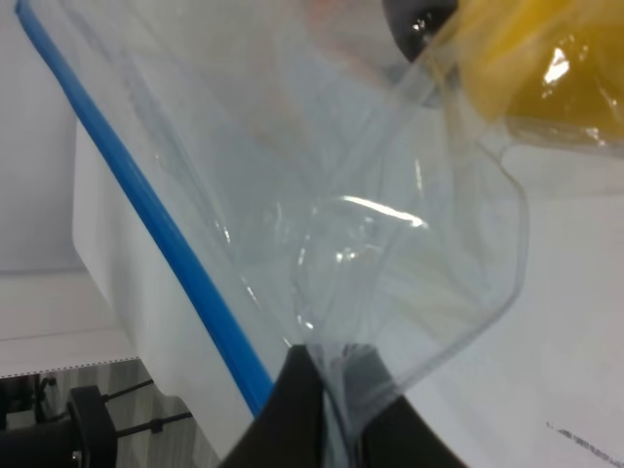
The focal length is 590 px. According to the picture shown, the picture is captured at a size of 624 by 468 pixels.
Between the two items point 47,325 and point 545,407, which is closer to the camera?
point 545,407

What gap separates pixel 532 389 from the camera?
0.20 m

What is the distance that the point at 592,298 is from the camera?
0.18 meters

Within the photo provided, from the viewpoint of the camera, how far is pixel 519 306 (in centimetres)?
20.8

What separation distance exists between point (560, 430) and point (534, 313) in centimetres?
3.9

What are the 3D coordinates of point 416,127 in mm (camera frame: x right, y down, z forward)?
(47, -49, 260)

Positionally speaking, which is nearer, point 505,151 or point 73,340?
point 505,151

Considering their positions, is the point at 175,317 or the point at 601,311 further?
the point at 175,317

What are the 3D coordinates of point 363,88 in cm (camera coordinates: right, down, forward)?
(2.6, -7.3, 28.7)

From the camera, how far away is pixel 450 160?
9.73 inches

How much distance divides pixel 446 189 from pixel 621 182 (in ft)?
0.26

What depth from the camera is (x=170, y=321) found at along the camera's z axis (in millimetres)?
498

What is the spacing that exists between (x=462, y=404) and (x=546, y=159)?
9.8cm

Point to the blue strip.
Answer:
[157,215]

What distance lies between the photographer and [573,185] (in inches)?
7.76

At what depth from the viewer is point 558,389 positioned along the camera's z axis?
19.6 cm

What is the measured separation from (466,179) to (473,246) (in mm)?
27

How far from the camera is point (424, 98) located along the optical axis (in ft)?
0.84
